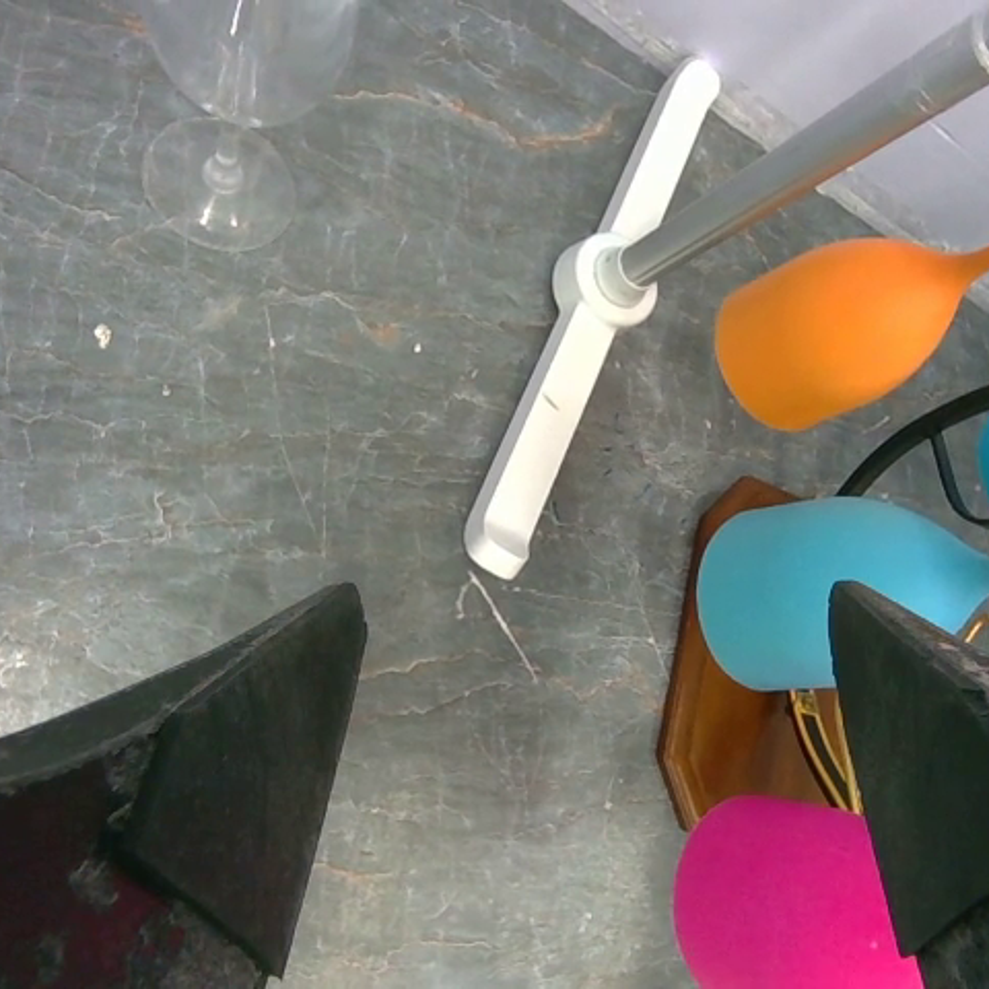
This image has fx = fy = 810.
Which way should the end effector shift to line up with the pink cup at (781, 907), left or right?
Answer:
Right
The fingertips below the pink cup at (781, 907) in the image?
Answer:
No
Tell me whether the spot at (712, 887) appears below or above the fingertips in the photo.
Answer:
Below
